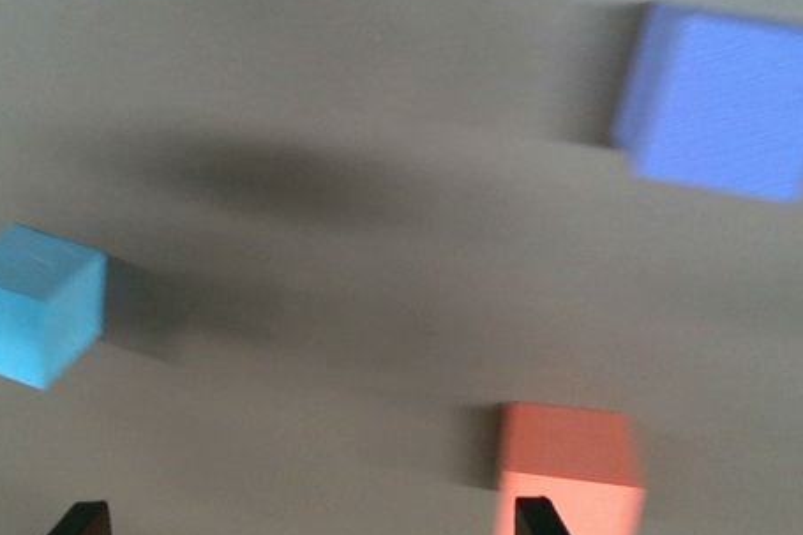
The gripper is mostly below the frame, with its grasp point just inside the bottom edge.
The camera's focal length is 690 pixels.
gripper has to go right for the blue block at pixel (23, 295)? No.
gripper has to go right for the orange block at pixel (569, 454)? Yes.
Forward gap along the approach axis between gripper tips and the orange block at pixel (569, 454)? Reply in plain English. The along-axis distance from the fingertips to the orange block at pixel (569, 454) works out to 18.2 centimetres.
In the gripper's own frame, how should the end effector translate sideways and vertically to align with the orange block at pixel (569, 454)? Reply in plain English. To center the orange block at pixel (569, 454) on the tool axis, the gripper moves 12.1 centimetres right and 6.1 centimetres down.
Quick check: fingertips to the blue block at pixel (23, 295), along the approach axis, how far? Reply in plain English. Depth-wise, along the approach, the blue block at pixel (23, 295) lies in front of the fingers by 19.7 centimetres.
